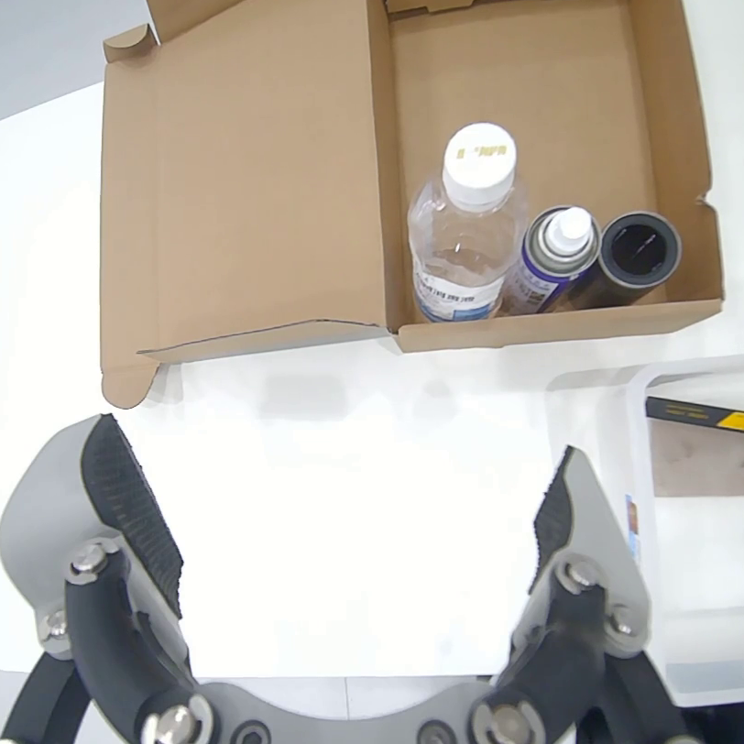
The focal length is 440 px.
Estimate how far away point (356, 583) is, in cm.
37.4
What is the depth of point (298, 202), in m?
0.331
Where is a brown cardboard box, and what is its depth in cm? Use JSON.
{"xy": [269, 138], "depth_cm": 34.1}
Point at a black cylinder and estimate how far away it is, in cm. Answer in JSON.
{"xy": [640, 246], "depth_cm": 28.0}
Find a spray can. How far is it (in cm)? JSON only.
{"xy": [559, 249], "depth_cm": 24.8}
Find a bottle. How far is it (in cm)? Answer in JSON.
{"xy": [469, 219], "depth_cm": 21.0}
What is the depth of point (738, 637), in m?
0.319
